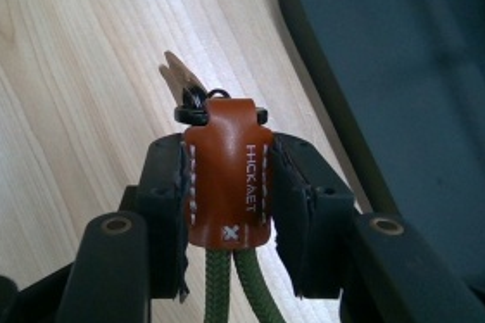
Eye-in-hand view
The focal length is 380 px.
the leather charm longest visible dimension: 34mm.
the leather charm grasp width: 18mm.
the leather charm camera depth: 83mm.
